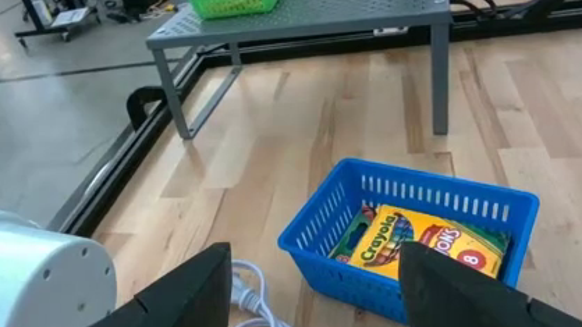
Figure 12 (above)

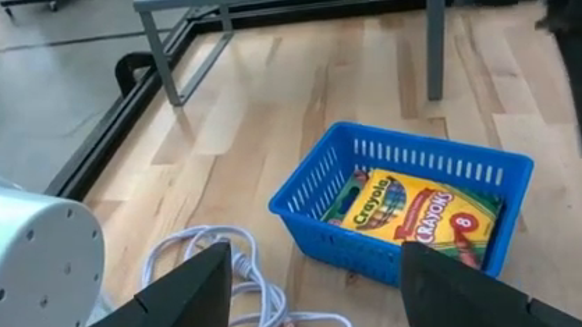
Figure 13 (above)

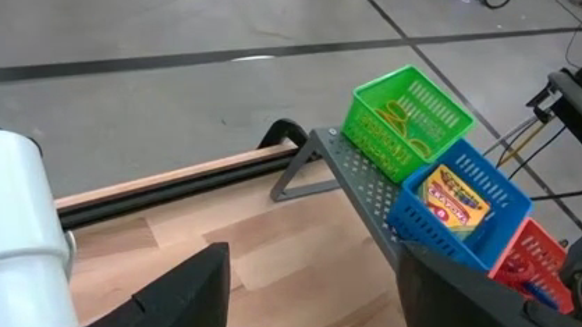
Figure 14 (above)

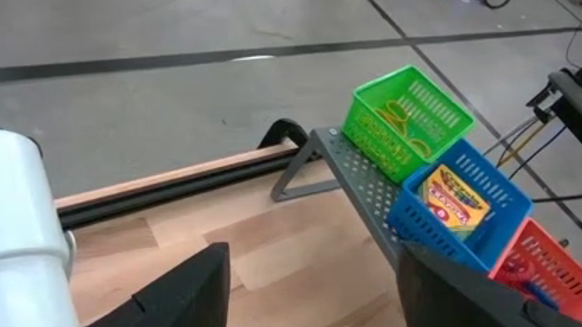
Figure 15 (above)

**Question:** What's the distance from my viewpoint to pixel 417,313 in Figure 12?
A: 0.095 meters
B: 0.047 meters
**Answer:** A: 0.095 meters

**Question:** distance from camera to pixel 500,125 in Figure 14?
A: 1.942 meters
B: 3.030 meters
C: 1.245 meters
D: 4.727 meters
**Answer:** B: 3.030 meters

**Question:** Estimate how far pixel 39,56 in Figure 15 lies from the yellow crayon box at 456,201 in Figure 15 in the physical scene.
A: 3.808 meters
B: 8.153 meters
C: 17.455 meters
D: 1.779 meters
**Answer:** D: 1.779 meters

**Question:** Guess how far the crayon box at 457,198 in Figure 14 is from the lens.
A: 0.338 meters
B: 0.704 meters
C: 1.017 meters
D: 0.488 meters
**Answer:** D: 0.488 meters

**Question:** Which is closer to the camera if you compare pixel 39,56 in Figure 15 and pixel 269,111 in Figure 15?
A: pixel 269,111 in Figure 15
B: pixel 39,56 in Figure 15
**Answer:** B: pixel 39,56 in Figure 15

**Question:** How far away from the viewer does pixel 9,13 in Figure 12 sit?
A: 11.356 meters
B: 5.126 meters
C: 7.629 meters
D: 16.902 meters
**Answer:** B: 5.126 meters

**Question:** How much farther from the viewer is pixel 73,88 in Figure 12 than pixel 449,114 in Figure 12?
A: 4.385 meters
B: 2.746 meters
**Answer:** B: 2.746 meters

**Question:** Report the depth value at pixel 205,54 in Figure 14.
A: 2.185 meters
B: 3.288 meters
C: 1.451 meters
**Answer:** A: 2.185 meters

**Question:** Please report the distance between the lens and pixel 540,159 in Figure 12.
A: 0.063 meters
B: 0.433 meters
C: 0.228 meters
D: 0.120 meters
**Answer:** B: 0.433 meters

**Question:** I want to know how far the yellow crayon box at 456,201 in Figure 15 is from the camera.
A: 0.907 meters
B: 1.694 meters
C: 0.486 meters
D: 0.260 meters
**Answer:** C: 0.486 meters

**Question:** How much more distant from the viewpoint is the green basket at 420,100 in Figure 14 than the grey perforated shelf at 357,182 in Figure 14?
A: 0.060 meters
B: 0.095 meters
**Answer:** B: 0.095 meters

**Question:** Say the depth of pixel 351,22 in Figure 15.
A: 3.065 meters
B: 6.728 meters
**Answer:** A: 3.065 meters

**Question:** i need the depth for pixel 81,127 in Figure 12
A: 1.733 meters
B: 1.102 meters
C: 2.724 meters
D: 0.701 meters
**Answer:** C: 2.724 meters

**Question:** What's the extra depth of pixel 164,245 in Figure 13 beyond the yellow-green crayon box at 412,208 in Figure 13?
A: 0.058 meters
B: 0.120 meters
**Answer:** A: 0.058 meters

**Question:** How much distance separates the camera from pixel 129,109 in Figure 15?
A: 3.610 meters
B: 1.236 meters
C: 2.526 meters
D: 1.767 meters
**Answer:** D: 1.767 meters

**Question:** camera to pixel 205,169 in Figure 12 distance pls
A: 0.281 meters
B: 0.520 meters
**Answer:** B: 0.520 meters

